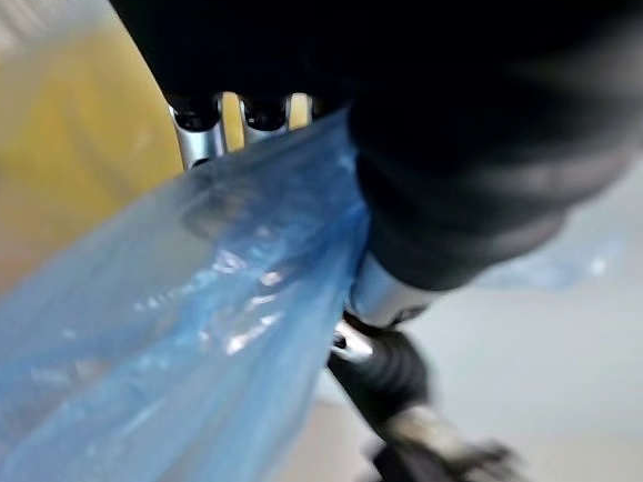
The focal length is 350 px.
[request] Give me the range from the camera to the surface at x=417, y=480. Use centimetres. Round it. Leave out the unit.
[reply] 15
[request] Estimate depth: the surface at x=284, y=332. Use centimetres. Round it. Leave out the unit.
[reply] 12
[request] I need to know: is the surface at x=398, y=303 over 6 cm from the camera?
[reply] yes
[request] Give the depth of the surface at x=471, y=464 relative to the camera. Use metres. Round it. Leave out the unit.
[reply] 0.16
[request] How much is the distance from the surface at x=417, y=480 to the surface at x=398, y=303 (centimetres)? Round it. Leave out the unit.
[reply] 11
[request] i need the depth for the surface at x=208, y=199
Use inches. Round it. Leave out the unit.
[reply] 5
